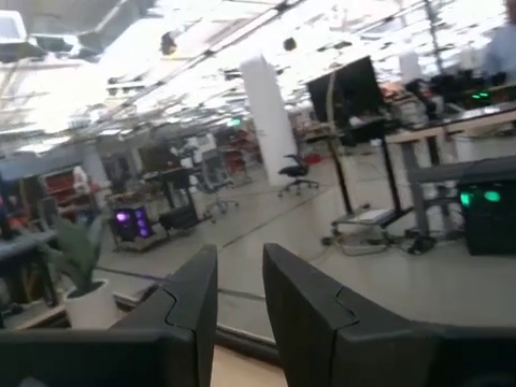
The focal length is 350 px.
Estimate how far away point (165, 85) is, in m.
5.341
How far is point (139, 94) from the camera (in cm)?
529.3
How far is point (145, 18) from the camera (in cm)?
432.6
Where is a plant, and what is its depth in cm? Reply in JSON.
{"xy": [74, 259], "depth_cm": 67.8}
